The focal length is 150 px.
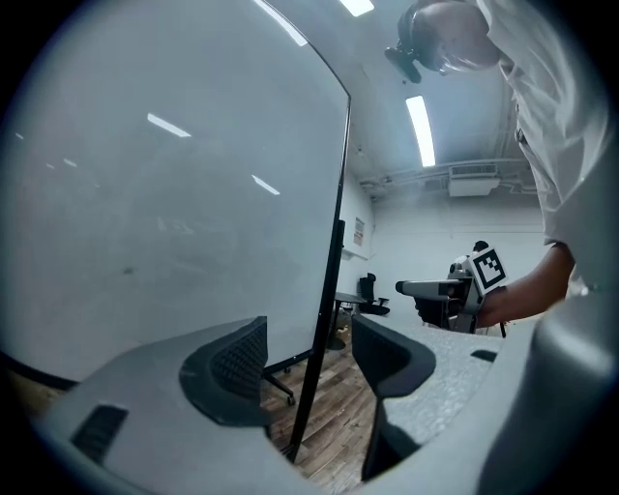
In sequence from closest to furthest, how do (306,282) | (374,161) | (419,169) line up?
(306,282), (419,169), (374,161)

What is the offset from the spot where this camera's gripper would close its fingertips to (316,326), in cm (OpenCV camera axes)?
(0.2, 12.4, 18.9)

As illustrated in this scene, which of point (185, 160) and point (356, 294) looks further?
point (356, 294)

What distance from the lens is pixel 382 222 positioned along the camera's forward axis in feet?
11.705

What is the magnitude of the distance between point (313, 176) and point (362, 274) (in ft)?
11.332

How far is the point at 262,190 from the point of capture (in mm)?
191

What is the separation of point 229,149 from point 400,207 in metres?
4.019

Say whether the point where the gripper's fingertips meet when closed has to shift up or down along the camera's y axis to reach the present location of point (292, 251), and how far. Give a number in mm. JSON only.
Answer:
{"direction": "up", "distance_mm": 44}

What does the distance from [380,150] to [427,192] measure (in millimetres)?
1652

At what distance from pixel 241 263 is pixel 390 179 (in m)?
3.197

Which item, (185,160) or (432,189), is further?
(432,189)

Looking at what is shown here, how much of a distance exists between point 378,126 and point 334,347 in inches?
139.01

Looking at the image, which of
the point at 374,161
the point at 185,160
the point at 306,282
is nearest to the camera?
the point at 185,160

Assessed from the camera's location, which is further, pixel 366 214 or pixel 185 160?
pixel 366 214

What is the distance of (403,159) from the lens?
7.802 ft

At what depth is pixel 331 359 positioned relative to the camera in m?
1.553

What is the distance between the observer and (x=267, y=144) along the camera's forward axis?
18.9cm

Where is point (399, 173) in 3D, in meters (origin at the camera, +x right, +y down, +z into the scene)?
(1.871, -1.549, 2.667)

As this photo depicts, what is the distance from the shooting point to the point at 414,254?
9.444ft

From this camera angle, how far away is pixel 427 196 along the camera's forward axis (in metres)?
2.881

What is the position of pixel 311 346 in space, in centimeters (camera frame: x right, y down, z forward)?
(-0.1, 22.5, 28.9)

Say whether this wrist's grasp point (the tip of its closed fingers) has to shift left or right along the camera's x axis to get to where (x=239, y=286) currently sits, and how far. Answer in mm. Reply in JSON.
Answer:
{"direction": "left", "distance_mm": 101}

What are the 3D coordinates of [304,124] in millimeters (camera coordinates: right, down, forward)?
(-16, -243, 242)

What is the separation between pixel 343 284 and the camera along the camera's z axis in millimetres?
2830

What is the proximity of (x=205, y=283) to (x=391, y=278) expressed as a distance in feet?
11.904

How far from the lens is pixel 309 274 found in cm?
27.1

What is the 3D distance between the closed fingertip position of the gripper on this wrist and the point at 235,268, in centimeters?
12.1
